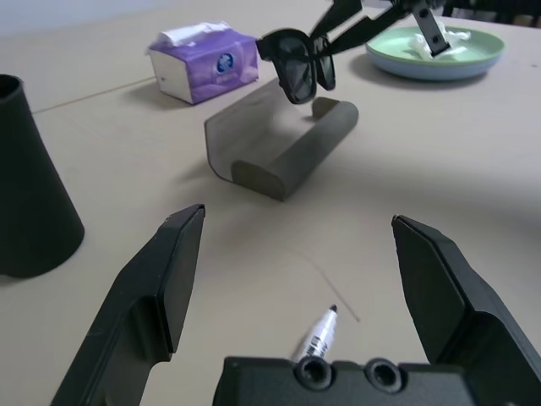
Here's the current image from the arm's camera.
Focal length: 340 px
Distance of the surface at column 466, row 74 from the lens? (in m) The surface at column 466, row 74 sits about 0.445 meters away.
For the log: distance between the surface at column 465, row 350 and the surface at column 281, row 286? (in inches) My estimate is 6.0 inches.
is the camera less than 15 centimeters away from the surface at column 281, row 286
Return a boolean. False
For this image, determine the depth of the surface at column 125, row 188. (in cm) I'd estimate 32.0 centimeters.
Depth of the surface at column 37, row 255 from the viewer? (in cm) Depth: 23.2 centimeters.
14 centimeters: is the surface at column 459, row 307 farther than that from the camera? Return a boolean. False
